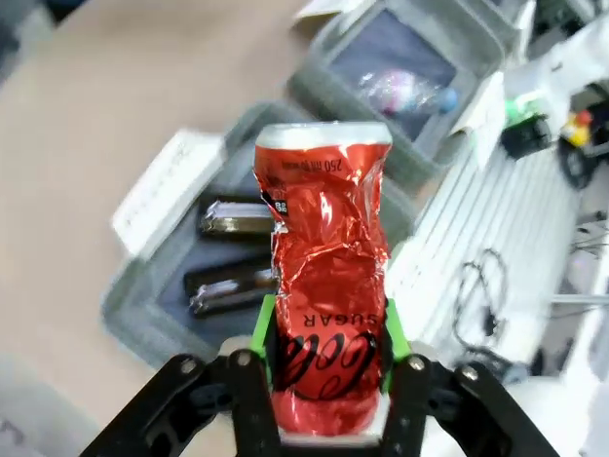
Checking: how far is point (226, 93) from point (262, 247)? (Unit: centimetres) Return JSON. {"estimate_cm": 20.6}
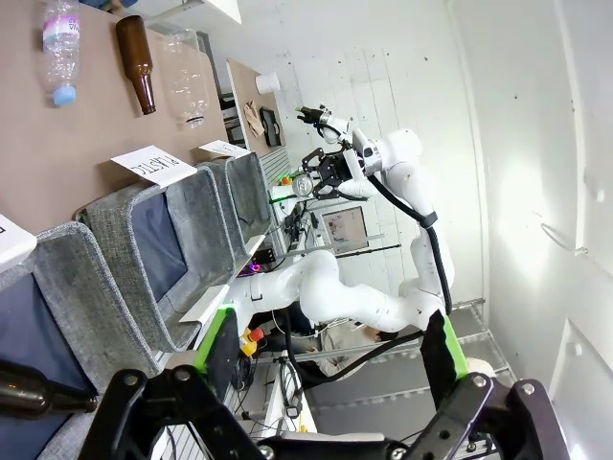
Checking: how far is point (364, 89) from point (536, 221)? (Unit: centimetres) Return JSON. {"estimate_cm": 203.0}
